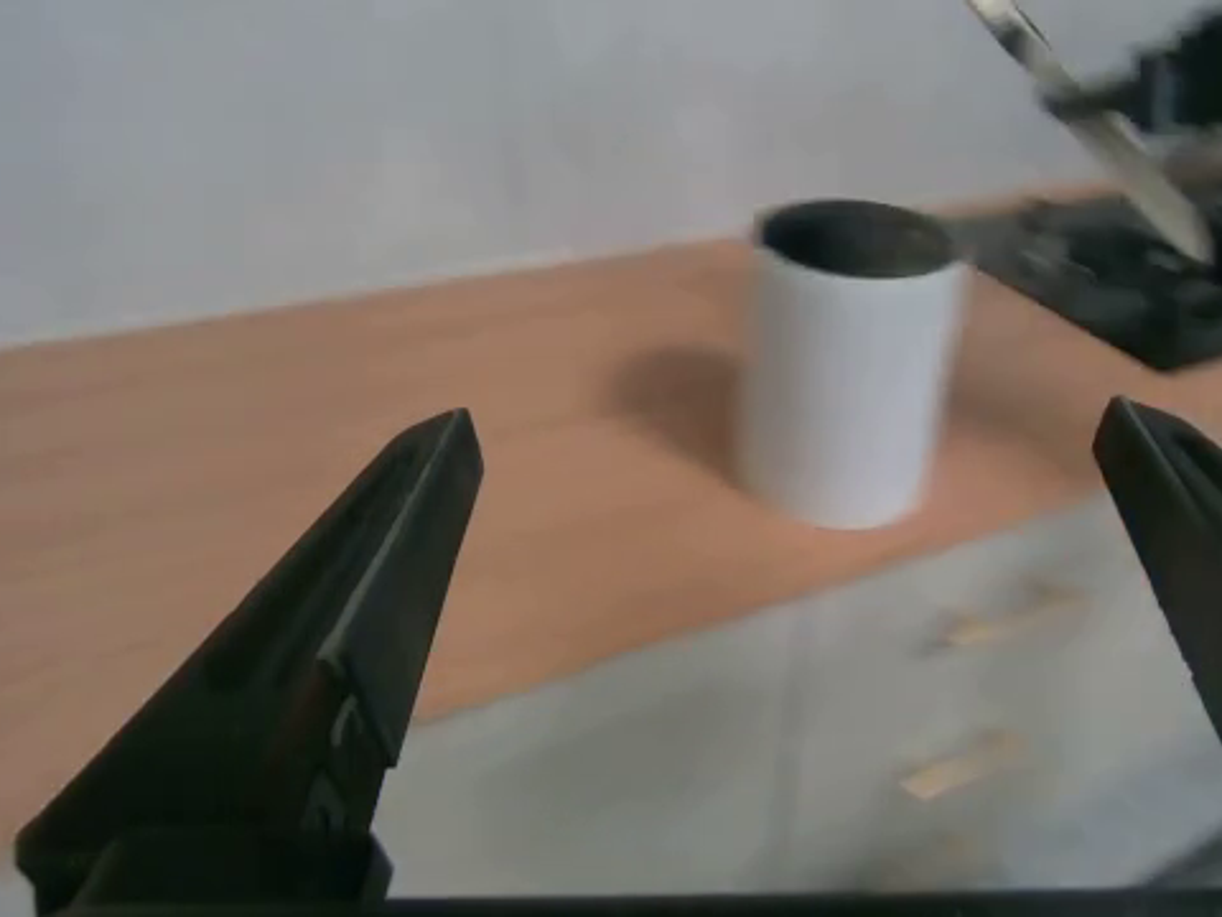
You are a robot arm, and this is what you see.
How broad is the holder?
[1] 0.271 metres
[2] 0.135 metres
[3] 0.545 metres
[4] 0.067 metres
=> 2
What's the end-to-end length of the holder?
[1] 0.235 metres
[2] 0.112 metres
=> 1
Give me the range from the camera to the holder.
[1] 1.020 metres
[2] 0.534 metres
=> 2
